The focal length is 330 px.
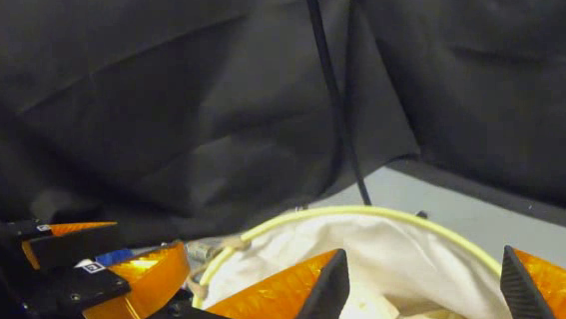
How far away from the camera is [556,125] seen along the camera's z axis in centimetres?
52.4

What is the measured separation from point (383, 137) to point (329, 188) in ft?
0.88

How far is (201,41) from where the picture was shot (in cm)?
78.7

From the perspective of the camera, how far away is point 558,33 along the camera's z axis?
425mm

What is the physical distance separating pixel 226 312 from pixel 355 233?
26.9 cm

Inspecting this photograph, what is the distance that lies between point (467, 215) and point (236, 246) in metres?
0.60

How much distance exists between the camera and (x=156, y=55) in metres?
0.77

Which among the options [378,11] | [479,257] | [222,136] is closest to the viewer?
[479,257]

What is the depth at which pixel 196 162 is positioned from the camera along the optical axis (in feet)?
3.13

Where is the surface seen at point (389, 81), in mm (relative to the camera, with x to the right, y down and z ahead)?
(304, -258, 864)

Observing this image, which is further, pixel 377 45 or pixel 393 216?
pixel 377 45

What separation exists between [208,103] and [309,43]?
34.0 centimetres

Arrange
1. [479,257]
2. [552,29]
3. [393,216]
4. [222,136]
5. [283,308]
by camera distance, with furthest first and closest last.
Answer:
[222,136] → [552,29] → [393,216] → [479,257] → [283,308]

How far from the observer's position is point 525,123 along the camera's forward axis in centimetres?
59.0

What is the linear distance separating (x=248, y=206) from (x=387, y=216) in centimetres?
76.6

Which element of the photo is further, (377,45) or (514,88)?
(377,45)

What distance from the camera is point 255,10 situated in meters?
0.78

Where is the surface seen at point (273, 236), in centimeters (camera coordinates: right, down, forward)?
(-1.9, 10.9, 40.1)

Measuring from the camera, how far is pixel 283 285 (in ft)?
0.45

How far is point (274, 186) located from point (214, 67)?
0.45 metres

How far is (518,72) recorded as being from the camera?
1.795 ft

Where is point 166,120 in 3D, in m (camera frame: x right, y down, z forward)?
(-0.341, -0.106, 0.866)

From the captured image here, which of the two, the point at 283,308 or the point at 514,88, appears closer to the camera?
the point at 283,308
